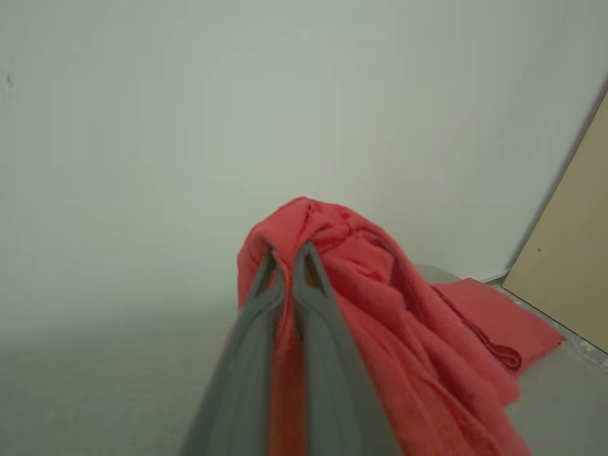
Is the camera more than 700 millimeters away from point column 145, row 286? Write 1 for yes and 0 for no.
Answer:
0
So how much further back is point column 208, row 85 than point column 40, row 360, then? In millimeters, please.
Answer:
125 millimeters
Check whether point column 603, row 211 lies at a greater depth than point column 446, row 116. Write 1 for yes and 0 for no.
Answer:
1
